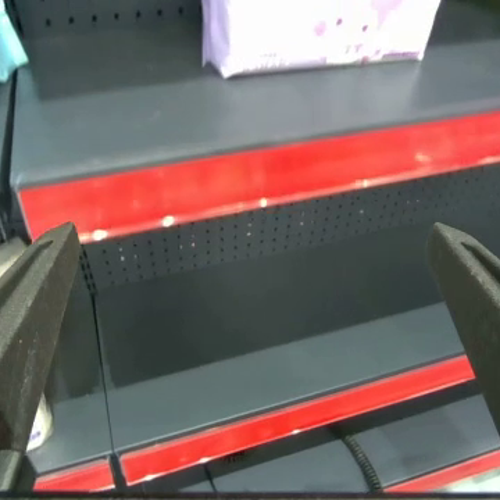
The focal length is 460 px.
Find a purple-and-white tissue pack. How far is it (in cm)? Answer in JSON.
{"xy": [267, 35], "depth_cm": 38.9}
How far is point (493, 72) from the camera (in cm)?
41.0
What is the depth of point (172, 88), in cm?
39.7
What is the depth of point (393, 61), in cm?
43.7
